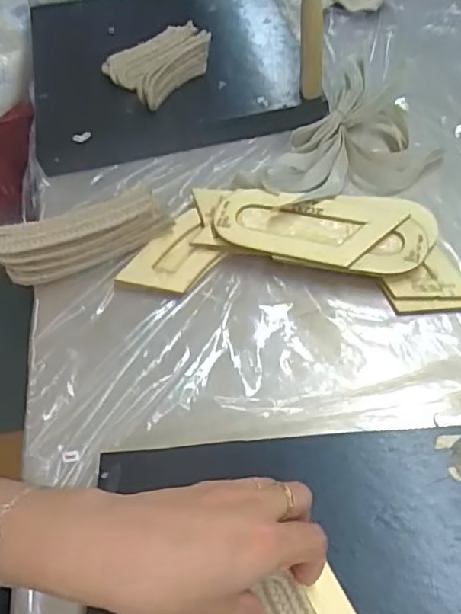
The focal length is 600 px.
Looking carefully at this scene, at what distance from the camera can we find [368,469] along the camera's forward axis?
1.249ft

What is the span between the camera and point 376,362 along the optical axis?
0.45 meters

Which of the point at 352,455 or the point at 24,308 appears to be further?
the point at 24,308

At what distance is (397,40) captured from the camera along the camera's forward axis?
0.72 m

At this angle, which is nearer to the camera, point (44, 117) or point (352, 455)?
point (352, 455)

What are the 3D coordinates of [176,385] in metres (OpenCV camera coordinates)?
(-0.041, 0.059, 0.451)

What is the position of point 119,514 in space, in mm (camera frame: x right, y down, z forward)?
(-52, 97, 278)

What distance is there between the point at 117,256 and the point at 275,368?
0.18 m

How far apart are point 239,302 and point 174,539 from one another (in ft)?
0.82

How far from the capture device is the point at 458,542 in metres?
0.35

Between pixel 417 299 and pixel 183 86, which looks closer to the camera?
pixel 417 299

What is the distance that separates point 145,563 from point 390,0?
0.72 metres

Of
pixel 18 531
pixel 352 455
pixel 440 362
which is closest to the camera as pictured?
pixel 18 531

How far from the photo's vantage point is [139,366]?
465 mm

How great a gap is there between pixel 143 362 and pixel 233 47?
0.40m

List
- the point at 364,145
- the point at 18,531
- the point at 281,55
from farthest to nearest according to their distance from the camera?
the point at 281,55 → the point at 364,145 → the point at 18,531

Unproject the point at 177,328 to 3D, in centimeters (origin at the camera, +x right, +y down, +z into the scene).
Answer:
(-4.3, 1.8, 48.5)

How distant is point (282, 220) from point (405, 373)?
6.66 inches

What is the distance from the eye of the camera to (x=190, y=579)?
26.2cm

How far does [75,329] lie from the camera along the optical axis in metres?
0.50

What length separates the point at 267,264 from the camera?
1.659 feet

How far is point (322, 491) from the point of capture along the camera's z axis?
0.38m

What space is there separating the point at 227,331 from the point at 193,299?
5.3cm
